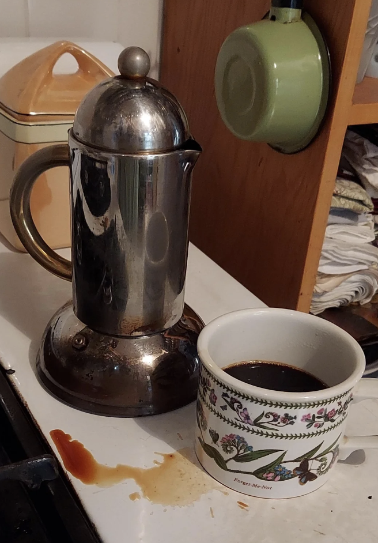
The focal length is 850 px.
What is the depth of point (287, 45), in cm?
59.4
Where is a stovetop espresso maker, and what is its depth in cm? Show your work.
Location: (119, 249)
Edges: (119, 413), (125, 50)
Apparent size = sqrt((125 - 119)**2 + (413 - 50)**2) = 363 px
Physical size ~ 22.0 cm
Depth = focal length * physical size / apparent size = 850 * 22.0 / 363 = 51.5 cm
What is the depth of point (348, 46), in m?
0.590
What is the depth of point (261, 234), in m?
0.733
